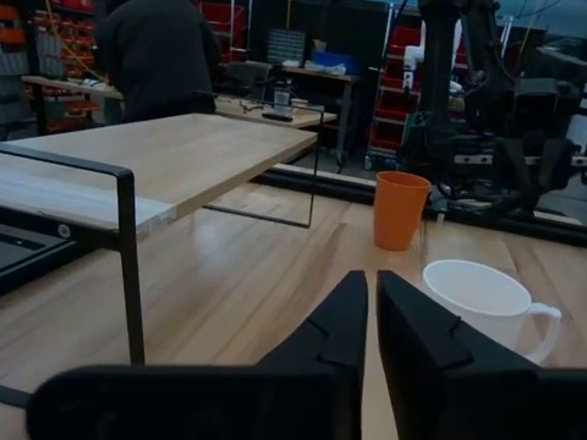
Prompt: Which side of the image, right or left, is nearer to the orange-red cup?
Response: right

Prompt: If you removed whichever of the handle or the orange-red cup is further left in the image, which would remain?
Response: the handle

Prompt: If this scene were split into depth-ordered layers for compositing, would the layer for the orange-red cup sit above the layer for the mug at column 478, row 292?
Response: no

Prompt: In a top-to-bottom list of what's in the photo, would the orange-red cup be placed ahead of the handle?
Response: yes

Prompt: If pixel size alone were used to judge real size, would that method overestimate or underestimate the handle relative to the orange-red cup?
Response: overestimate

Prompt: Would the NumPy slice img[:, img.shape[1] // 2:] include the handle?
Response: yes

